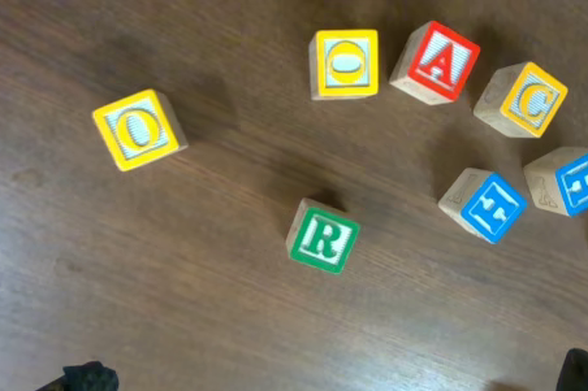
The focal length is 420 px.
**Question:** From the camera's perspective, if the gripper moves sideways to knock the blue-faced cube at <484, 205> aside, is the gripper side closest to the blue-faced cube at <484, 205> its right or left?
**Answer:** Right

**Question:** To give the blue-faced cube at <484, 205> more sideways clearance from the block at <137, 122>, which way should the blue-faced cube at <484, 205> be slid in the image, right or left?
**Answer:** Right

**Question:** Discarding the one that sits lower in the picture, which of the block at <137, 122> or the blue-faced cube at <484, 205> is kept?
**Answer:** The block

